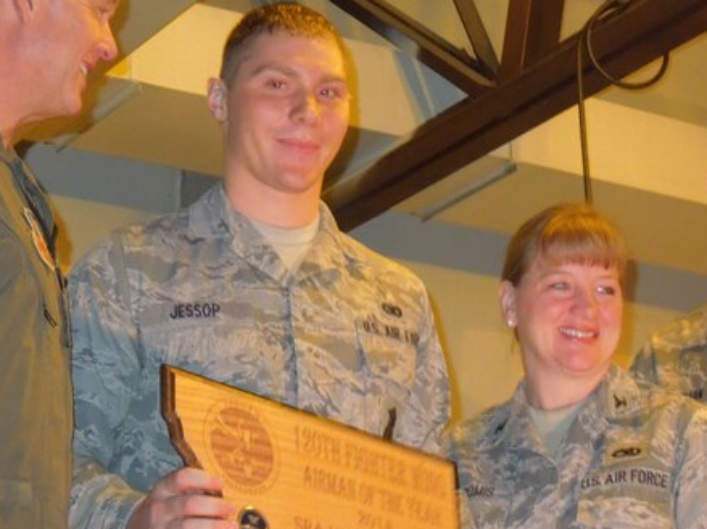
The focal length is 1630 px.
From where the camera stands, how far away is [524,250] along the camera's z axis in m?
2.65

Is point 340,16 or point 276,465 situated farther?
point 340,16

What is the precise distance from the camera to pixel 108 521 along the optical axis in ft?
6.58

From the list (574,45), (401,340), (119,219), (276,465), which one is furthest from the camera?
(119,219)

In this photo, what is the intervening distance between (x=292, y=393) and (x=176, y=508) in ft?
1.26

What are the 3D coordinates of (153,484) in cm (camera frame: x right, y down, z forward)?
(-26, 29, 215)

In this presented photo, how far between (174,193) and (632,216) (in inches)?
69.0

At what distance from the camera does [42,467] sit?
188cm

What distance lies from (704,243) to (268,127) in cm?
449

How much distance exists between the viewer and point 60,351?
2.02m

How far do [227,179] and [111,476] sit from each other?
54cm

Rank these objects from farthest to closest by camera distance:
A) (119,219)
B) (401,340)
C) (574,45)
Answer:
1. (119,219)
2. (574,45)
3. (401,340)

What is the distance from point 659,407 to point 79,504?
96 cm

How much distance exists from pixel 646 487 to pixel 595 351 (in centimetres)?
25

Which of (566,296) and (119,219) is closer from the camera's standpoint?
(566,296)

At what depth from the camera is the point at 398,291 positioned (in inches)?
96.9

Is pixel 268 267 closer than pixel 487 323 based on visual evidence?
Yes

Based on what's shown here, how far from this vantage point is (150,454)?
86.2 inches

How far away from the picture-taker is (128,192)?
6.09m

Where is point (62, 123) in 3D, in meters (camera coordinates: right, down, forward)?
(-0.93, -0.45, 5.24)

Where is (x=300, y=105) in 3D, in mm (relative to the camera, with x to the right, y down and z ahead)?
(-77, -232, 2389)

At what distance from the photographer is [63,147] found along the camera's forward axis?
5748 millimetres

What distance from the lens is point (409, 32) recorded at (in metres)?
5.55
